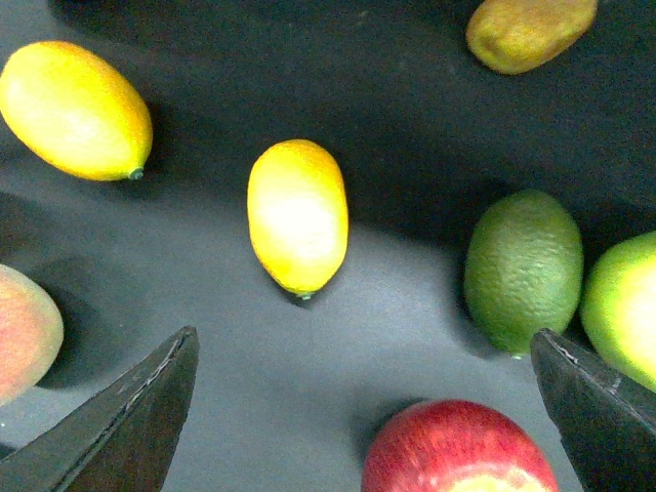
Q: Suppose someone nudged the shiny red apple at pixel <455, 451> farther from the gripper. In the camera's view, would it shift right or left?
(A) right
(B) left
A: A
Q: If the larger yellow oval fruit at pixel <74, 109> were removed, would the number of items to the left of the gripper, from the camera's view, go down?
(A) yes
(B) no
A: A
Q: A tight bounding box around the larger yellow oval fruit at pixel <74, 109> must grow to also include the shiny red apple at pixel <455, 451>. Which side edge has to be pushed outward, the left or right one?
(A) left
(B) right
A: B
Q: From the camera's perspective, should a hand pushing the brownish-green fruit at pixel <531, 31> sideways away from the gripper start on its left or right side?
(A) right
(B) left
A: B
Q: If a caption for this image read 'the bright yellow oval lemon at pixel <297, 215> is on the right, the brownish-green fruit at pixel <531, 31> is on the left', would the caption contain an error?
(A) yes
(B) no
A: A
